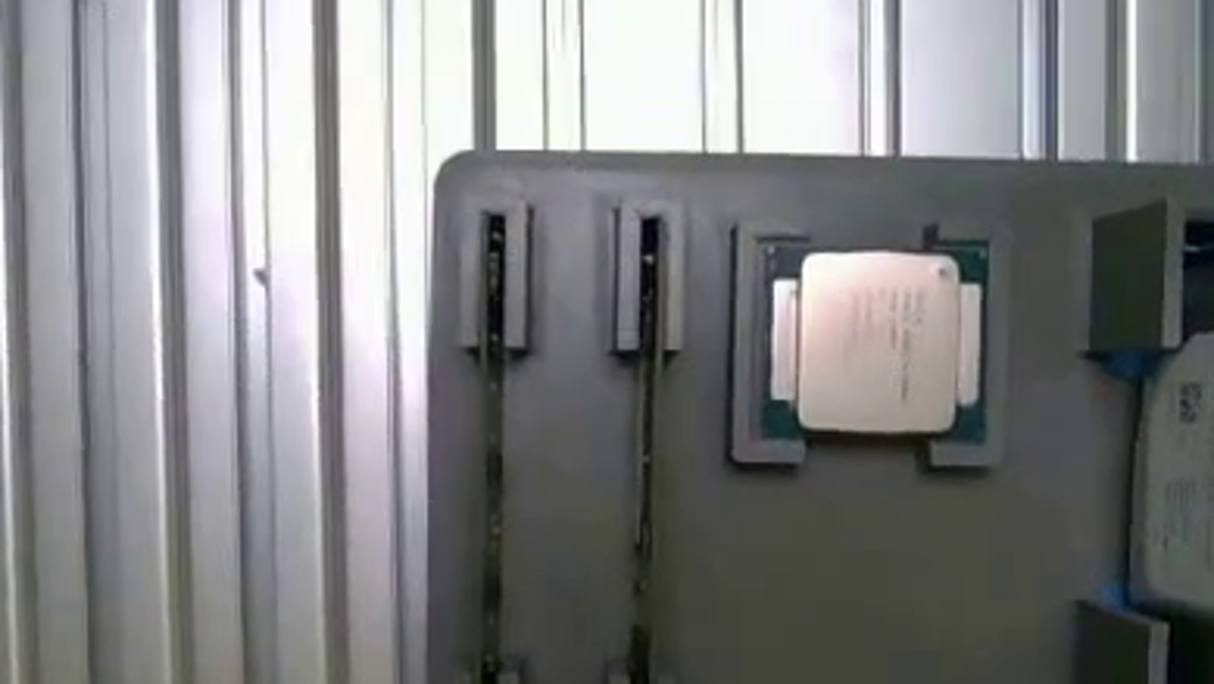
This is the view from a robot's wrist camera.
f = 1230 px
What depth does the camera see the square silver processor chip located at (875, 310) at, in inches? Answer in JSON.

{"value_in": 11.3}

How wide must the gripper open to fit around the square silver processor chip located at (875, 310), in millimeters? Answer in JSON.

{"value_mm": 38}

